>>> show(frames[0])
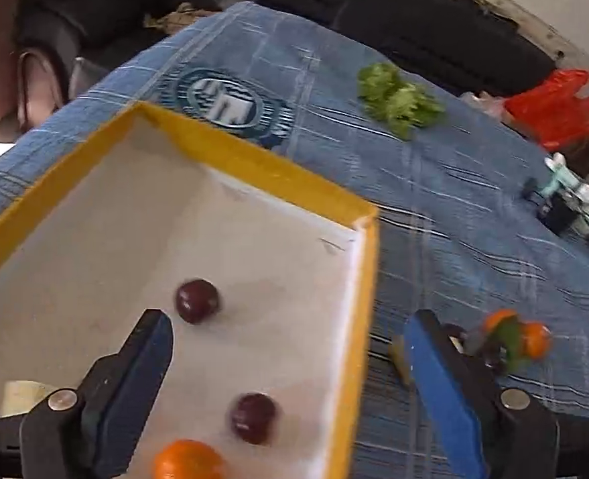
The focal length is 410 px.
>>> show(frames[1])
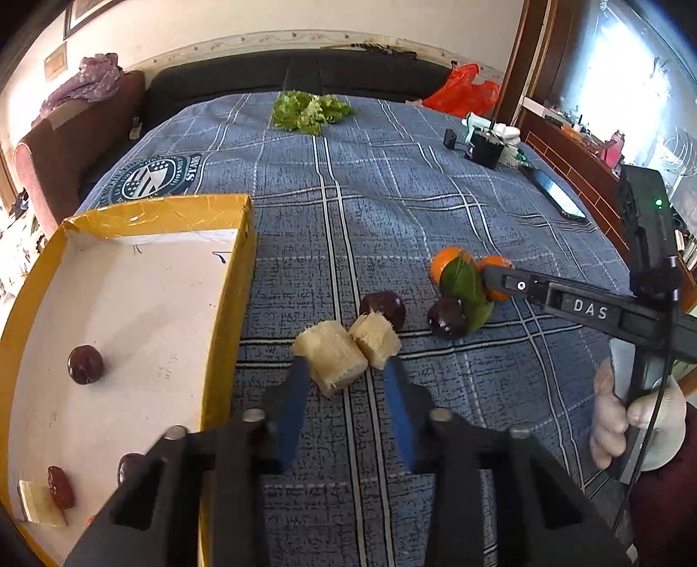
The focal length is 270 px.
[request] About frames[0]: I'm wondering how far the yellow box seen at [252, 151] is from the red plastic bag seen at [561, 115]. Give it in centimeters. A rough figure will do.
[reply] 122
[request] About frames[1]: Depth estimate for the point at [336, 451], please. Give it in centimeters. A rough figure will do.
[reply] 12
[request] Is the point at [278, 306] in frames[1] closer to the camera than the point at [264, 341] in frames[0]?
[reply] Yes
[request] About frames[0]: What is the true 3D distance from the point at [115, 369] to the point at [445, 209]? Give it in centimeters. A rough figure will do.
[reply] 43
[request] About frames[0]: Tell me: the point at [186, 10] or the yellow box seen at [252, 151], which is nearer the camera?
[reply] yellow box seen at [252, 151]
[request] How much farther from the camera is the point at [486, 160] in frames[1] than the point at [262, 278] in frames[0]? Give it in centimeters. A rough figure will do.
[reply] 5
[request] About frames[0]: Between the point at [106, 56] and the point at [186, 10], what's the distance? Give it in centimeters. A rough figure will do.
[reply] 40
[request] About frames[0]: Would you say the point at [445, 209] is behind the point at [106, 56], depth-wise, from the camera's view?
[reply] No
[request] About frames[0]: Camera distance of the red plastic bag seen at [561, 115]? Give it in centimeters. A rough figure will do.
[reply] 109
